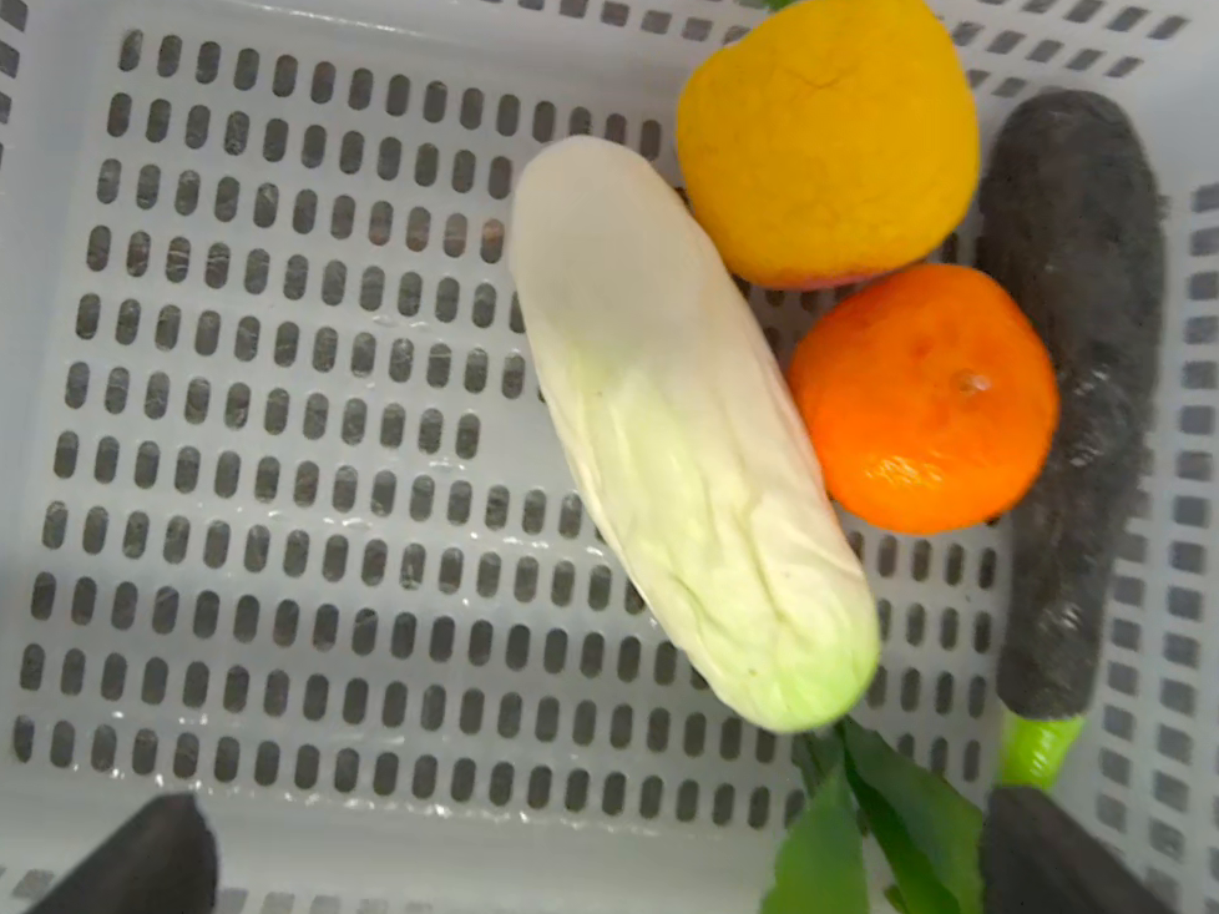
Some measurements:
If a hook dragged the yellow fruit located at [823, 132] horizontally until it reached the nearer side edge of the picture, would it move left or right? right
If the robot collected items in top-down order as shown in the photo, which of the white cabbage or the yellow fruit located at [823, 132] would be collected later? the white cabbage
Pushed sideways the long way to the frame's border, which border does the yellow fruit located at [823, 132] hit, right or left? left
